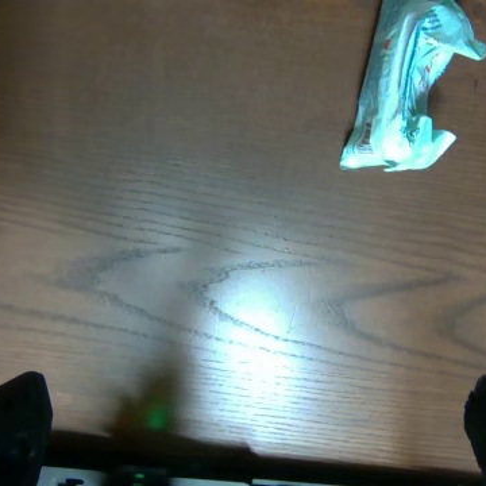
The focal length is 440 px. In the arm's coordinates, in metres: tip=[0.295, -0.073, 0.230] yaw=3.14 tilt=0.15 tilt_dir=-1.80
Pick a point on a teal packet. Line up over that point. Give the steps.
Teal packet: at (424, 33)
Where the gripper would land: (244, 190)
Gap right in the image ~ 0.101 m
Gap up in the image ~ 0.101 m
Image right, in the arm's axes = (cos(yaw), sin(yaw)) = (cos(3.14), sin(3.14)) = (-1.000, 0.002)
Image up, in the arm's axes = (-sin(yaw), cos(yaw)) = (-0.002, -1.000)
Move = gap right * image right + gap up * image up = 0.101 * (-1.000, 0.002) + 0.101 * (-0.002, -1.000) = (-0.101, -0.101) m
New position = tip + move = (0.295, -0.073) + (-0.101, -0.101) = (0.194, -0.174) m
Distance to move = sqrt((-0.101)**2 + (-0.101)**2) = 0.143 m
Lined up already (within 0.02 m)? 0.143 >= 0.02, so no
